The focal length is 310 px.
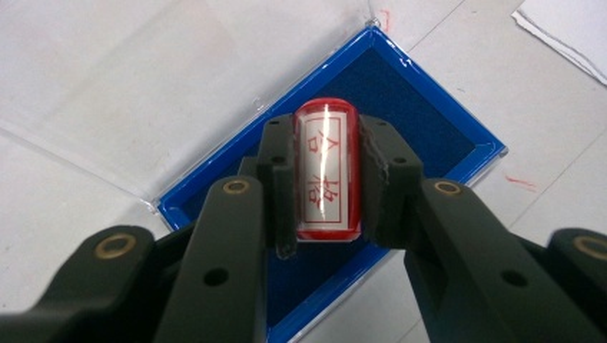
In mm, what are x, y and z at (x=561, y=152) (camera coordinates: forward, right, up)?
(143, 120, 9)

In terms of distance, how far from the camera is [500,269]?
5.5 centimetres

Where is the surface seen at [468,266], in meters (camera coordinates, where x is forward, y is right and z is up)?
(0.055, 0.030, -0.017)

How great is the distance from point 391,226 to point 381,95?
0.075 meters

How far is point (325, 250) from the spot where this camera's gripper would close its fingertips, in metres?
0.045

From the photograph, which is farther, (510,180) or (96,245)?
(510,180)

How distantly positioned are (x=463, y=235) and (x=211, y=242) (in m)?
0.051

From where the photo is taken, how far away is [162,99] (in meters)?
0.168

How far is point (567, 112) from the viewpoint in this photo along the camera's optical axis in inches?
5.77

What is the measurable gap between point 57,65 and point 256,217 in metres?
0.186

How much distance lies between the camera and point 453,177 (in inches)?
5.18

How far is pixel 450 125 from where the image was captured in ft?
0.447

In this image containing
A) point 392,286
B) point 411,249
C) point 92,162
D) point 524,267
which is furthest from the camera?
point 92,162

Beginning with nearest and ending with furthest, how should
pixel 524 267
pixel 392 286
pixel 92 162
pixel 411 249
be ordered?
pixel 524 267, pixel 411 249, pixel 392 286, pixel 92 162

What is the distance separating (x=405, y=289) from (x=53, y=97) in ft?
0.698

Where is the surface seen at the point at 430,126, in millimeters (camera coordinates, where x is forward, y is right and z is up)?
(137, 56, 20)

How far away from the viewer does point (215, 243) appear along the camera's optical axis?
0.198 ft

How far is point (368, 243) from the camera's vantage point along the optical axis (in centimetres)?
13.0

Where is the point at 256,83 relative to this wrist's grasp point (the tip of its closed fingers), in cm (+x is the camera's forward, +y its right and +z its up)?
(5.7, -2.9, 4.2)

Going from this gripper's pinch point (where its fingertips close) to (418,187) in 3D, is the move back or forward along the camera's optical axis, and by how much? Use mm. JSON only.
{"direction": "back", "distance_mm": 26}

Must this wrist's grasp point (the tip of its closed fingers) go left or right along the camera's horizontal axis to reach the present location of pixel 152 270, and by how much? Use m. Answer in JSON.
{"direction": "left", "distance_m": 0.036}

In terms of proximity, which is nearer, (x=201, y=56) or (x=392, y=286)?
(x=392, y=286)

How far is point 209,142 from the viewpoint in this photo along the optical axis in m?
0.160

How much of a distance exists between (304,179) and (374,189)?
24 millimetres

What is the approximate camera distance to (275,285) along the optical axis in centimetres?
13.1

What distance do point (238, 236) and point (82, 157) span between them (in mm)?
149

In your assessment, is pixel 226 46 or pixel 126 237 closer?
pixel 126 237
